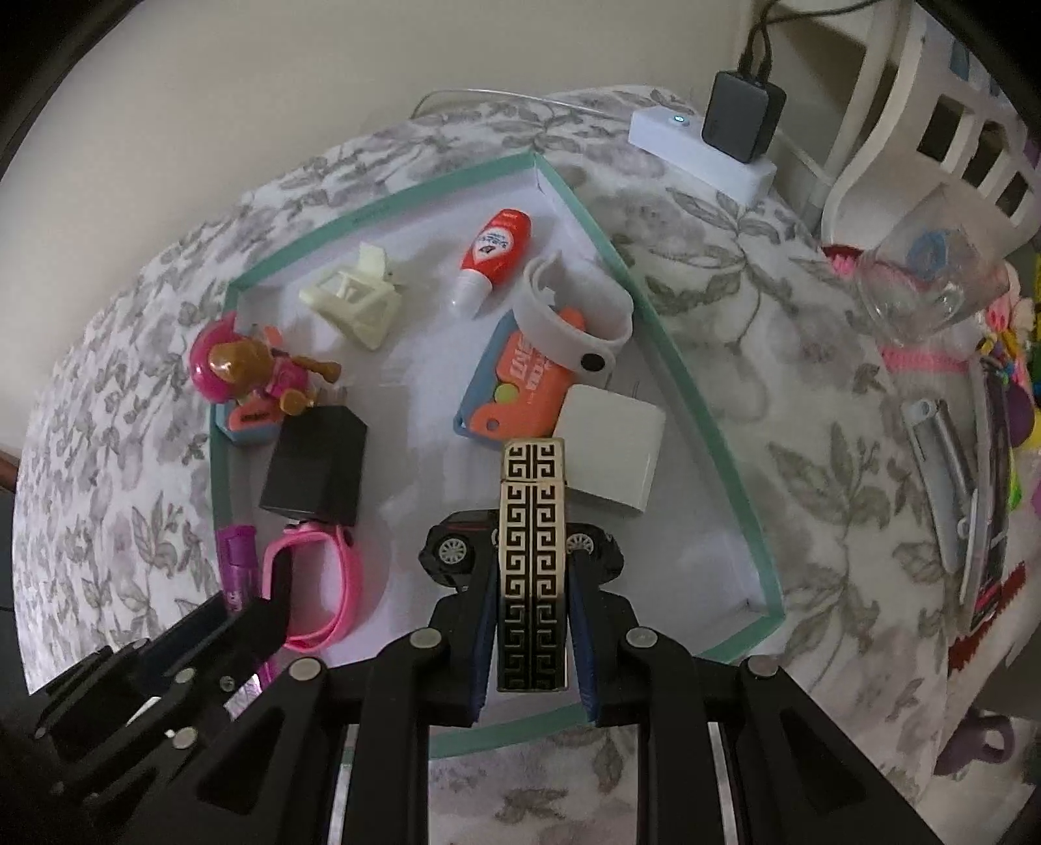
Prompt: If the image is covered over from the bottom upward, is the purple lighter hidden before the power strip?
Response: yes

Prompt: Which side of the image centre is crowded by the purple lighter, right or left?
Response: left

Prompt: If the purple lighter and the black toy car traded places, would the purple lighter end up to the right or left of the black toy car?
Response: right

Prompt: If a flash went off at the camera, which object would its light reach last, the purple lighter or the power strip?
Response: the power strip

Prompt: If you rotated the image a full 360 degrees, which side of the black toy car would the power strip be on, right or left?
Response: right

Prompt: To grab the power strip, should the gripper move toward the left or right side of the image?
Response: right

